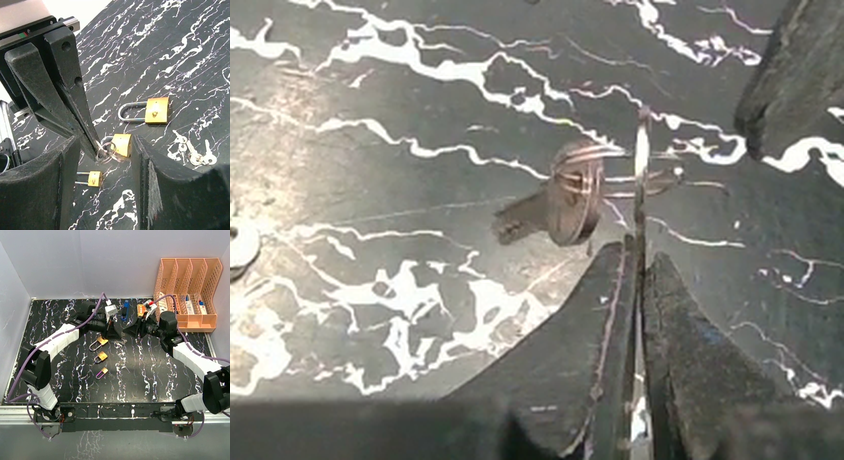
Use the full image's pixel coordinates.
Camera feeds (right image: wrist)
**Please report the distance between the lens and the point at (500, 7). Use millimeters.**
358

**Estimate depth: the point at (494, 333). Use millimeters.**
326

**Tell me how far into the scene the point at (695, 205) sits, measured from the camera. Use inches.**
14.4

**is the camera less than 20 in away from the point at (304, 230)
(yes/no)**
Yes

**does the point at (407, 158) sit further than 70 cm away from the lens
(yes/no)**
No

